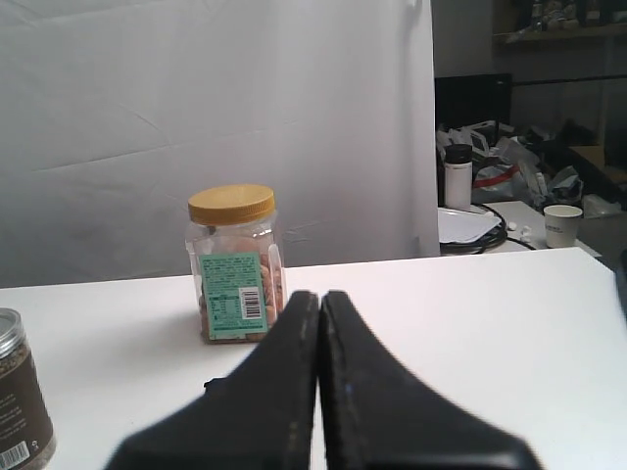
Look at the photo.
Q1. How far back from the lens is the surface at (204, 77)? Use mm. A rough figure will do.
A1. 901 millimetres

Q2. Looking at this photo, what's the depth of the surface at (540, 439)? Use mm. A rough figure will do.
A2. 395 millimetres

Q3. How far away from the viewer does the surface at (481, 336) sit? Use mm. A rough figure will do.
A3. 539 millimetres

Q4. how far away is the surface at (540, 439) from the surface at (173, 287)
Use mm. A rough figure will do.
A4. 497 millimetres

